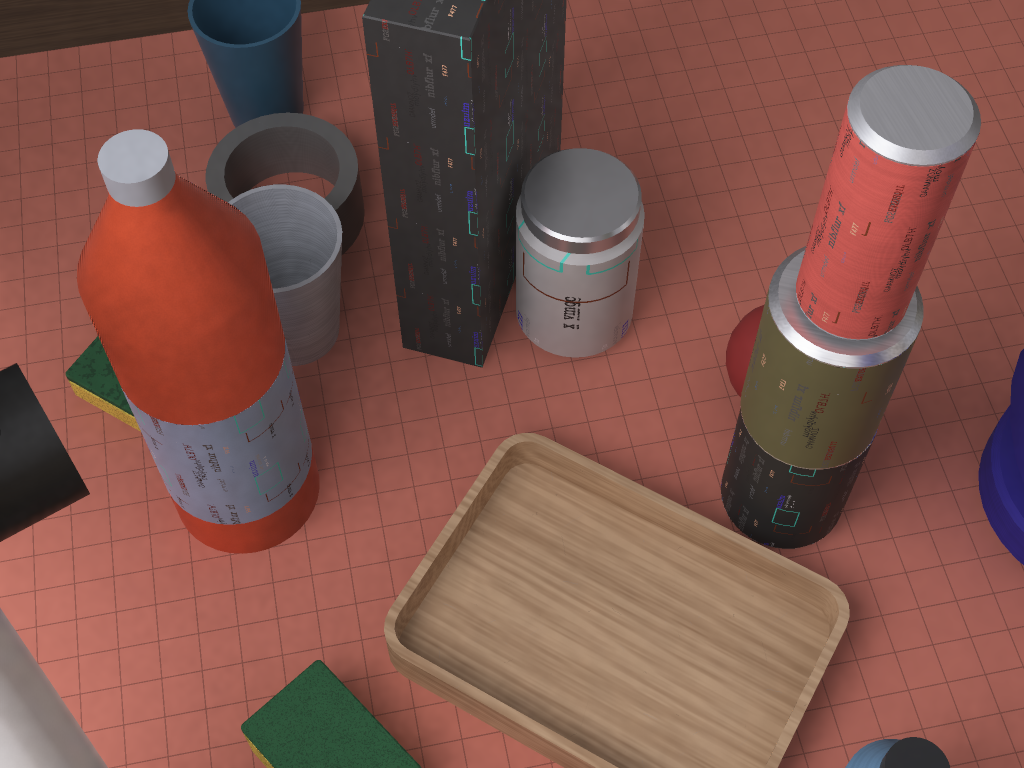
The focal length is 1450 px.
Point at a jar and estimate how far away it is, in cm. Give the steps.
Pixel: (577, 251)
Edge pixels: (516, 252), (639, 252)
Apparent size = 639 − 516 = 123 px
Actual size ≈ 7.3 cm
Depth = focal length × actual size / apparent size = 1450 × 7.3 / 123 = 86.1 cm
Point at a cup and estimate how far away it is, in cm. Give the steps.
Pixel: (253, 66)
Edge pixels: (208, 64), (301, 61)
Apparent size = √((301 − 208)² + (64 − 61)²) = 93 px
Actual size ≈ 6.2 cm
Depth = focal length × actual size / apparent size = 1450 × 6.2 / 93 = 96.7 cm
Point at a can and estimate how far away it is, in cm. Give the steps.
Pixel: (819, 379)
Edge pixels: (755, 340), (893, 390)
Apparent size = √((893 − 755)² + (390 − 340)²) = 147 px
Actual size ≈ 7.1 cm
Depth = focal length × actual size / apparent size = 1450 × 7.1 / 147 = 70.0 cm
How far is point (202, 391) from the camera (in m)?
0.705
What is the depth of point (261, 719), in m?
0.768
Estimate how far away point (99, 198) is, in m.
1.003
